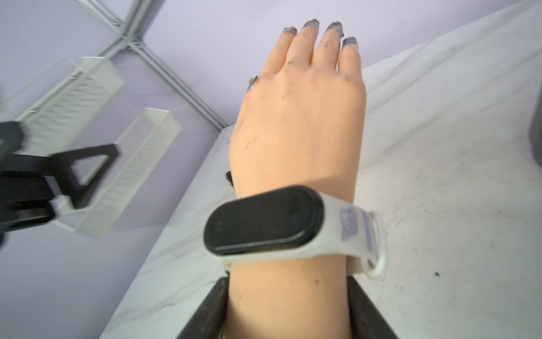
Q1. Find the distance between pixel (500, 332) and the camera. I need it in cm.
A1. 16.1 cm

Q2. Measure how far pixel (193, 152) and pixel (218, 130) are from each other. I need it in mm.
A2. 136 mm

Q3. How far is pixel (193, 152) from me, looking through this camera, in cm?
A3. 83.4 cm

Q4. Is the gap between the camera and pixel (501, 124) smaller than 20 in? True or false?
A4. True

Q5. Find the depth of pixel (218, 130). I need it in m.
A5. 0.911 m

